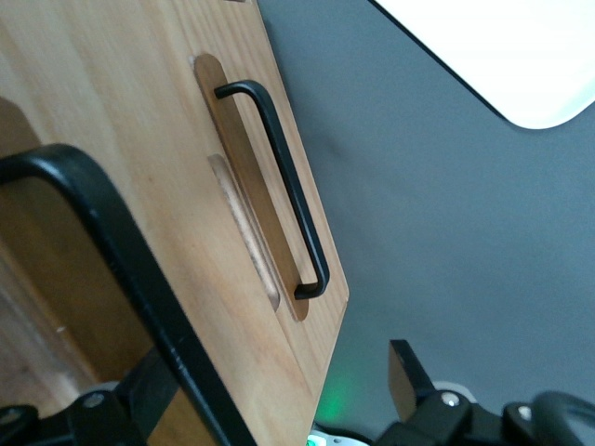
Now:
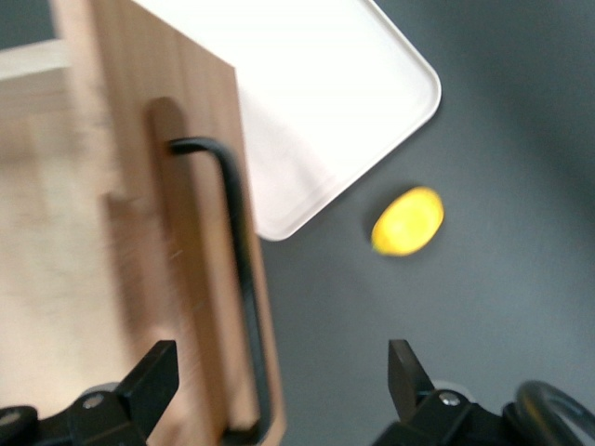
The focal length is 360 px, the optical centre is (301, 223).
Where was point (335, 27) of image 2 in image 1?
out of view
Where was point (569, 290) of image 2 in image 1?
out of view
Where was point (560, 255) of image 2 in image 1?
out of view
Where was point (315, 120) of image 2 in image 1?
out of view
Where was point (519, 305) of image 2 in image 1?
out of view
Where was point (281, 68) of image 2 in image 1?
out of view
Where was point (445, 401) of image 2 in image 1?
on the gripper
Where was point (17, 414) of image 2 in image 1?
on the gripper
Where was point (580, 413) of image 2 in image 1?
on the gripper
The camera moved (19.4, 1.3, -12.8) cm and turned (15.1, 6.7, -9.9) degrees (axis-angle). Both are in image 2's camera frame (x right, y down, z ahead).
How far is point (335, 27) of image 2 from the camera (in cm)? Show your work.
In image 1: out of view, so can't triangulate
Estimated depth ≈ 38.9 cm
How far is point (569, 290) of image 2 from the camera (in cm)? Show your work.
In image 1: out of view, so can't triangulate
Estimated depth ≈ 37.6 cm
